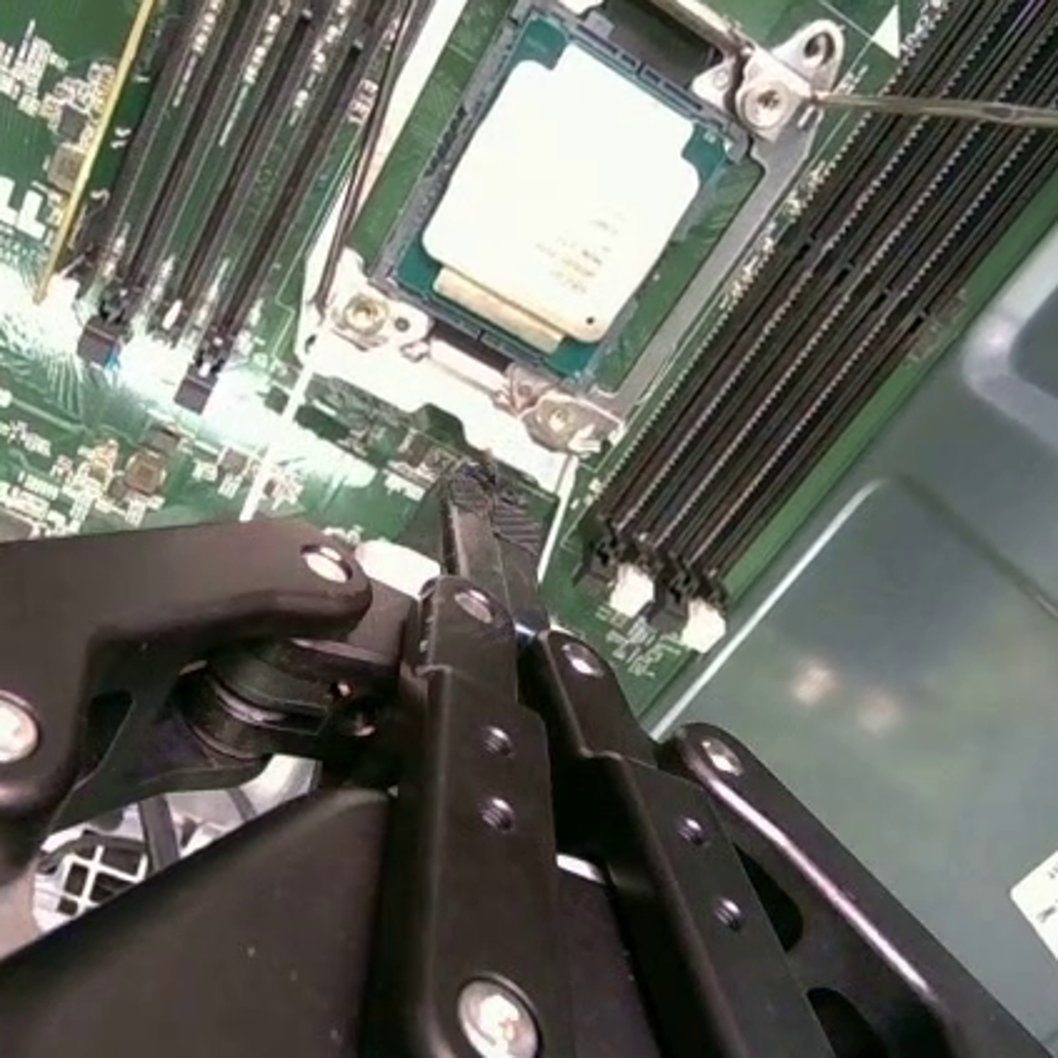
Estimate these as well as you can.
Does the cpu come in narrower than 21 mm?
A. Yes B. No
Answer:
B
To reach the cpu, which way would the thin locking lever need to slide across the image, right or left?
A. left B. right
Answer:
A
